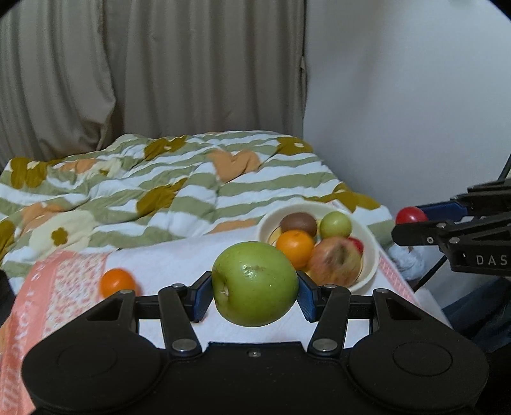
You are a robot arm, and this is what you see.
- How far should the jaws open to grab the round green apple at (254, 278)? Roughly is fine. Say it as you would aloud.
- five centimetres
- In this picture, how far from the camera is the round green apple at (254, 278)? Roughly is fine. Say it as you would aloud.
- twelve centimetres
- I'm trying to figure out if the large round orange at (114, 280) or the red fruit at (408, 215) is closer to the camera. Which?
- the red fruit
